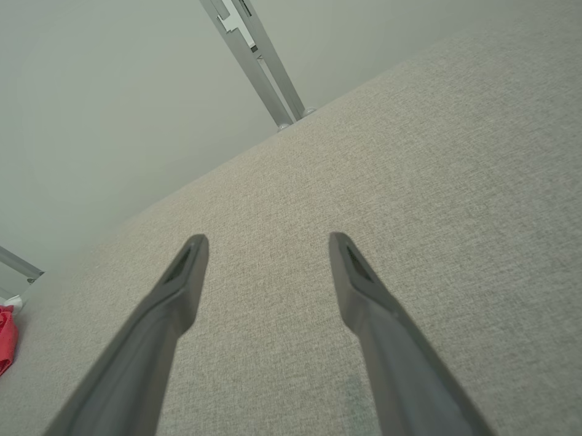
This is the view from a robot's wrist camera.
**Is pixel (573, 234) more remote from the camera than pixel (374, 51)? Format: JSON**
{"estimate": false}

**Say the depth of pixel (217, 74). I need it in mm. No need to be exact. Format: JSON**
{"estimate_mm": 657}

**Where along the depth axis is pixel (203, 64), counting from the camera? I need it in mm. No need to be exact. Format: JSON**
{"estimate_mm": 638}

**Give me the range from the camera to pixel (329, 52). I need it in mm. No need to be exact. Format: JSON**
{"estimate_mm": 659}

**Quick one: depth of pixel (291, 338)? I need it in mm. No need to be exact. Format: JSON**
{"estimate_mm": 198}

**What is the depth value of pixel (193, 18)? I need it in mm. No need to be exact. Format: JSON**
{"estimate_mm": 583}

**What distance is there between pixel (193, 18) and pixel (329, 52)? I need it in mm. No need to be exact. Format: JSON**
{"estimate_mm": 290}

